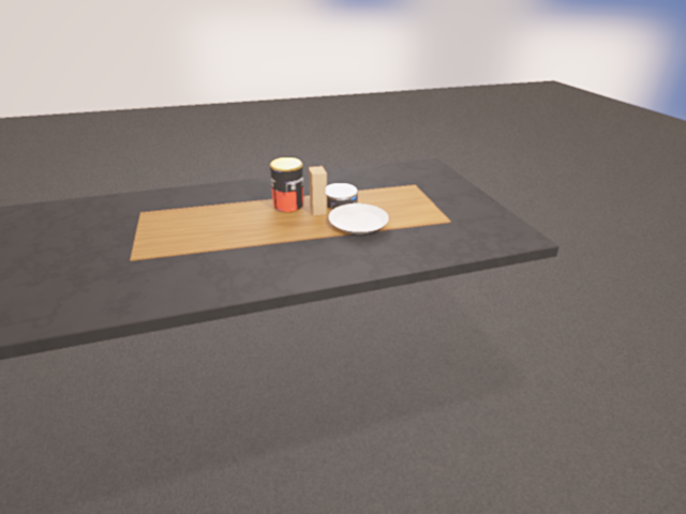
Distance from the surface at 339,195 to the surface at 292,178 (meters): 0.121 metres
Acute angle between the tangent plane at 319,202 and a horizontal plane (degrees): 90°
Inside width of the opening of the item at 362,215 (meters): 0.130 metres
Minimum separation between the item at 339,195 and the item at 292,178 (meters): 0.047 metres
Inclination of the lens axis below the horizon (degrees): 32°
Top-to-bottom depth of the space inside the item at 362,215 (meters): 0.013 metres
